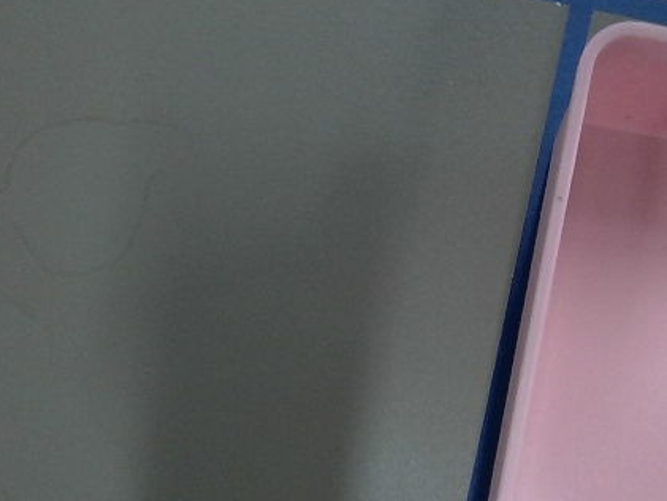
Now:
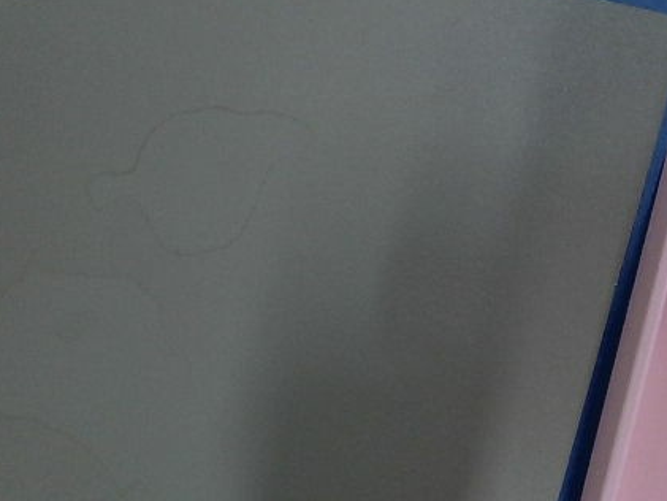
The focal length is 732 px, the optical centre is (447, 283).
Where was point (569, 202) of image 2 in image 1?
[461, 196]
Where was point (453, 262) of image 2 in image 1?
[350, 264]
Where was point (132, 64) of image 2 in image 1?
out of view
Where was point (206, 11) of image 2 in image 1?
[65, 14]
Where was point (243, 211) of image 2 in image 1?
[127, 225]
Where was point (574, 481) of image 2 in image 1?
[483, 468]
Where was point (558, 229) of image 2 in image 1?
[452, 224]
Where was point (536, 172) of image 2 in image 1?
[426, 168]
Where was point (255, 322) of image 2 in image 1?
[152, 339]
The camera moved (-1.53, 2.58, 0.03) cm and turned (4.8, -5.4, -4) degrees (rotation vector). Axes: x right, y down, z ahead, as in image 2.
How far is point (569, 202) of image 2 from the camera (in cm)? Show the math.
Same point in image 1: (461, 196)
Lens distortion: small
Corrected for the turn = (461, 196) rotated by (-4.8, 5.4, 4) degrees = (534, 261)
Disparity in y = 261 − 202 = 59 px
Pixels from centre = 261 − 283 = -22 px
Depth = (focal length × move down − pixels from centre × move ahead) ÷ disparity = (732 × 2.58 − (-22) × 0.03) ÷ 59 = (1888.56 − (-0.66)) ÷ 59 = 1889.22 ÷ 59 = 32.0 cm
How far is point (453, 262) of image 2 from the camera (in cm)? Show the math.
Same point in image 1: (350, 264)
Lens distortion: small
Corrected for the turn = (350, 264) rotated by (-4.8, 5.4, 4) degrees = (419, 321)
Disparity in y = 321 − 262 = 59 px
Pixels from centre = 321 − 283 = 38 px
Depth = (focal length × move down − pixels from centre × move ahead) ÷ disparity = (732 × 2.58 − 38 × 0.03) ÷ 59 = (1888.56 − 1.14) ÷ 59 = 1887.42 ÷ 59 = 32.0 cm
